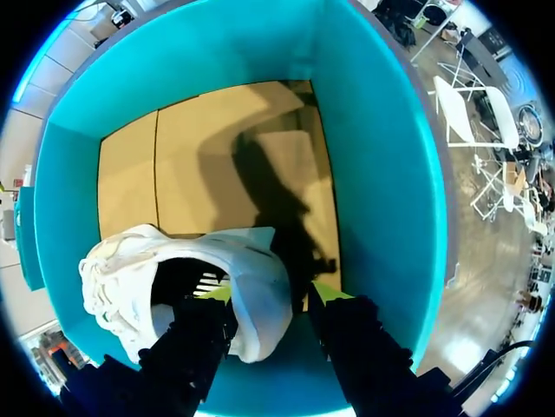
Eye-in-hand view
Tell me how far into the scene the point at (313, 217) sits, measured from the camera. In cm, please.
It's 18.8 centimeters away.
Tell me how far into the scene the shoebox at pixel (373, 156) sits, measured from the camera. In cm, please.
It's 10.1 centimeters away.
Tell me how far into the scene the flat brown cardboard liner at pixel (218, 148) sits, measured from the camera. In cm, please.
It's 19.1 centimeters away.
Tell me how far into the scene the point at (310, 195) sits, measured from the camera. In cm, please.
It's 18.9 centimeters away.
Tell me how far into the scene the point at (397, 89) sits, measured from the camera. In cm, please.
It's 5.8 centimeters away.
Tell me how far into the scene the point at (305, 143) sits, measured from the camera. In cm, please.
It's 19.0 centimeters away.
